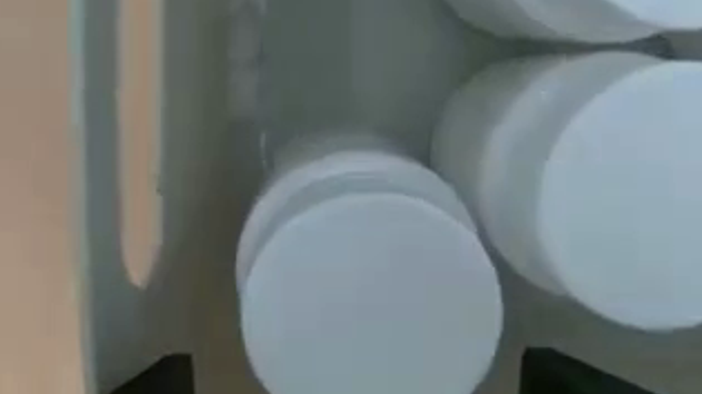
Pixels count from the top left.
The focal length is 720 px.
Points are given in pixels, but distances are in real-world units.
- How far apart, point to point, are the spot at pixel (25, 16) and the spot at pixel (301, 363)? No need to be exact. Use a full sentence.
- distance from the spot at pixel (25, 16) to the spot at pixel (301, 363) is roughly 4 inches
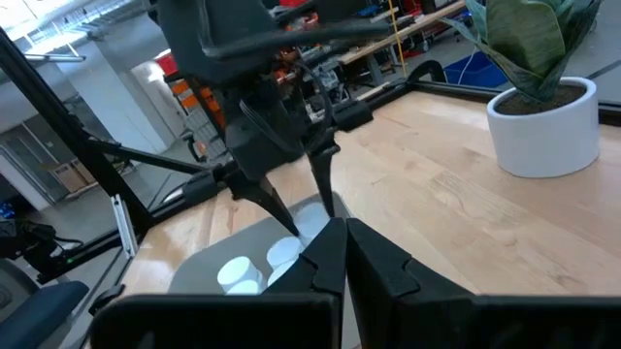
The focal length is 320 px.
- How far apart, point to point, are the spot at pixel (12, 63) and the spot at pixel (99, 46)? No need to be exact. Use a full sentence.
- distance from the spot at pixel (12, 63) to the spot at pixel (99, 46) is roughly 207 inches
